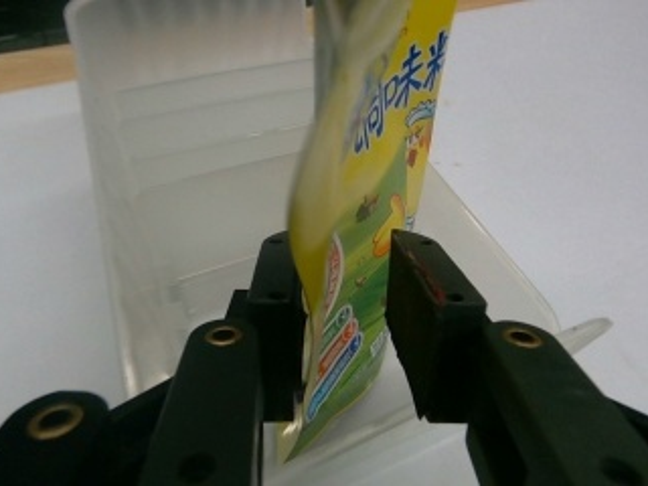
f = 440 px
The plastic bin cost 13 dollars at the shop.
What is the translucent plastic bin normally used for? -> It is normally used for storing or holding items.
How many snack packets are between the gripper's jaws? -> There is one packet between the jaws.
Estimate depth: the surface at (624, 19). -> 46.0 cm
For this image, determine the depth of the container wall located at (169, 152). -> 22.4 cm
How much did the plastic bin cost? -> The plastic bin cost 13 dollars.
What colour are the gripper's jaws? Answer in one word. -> Black
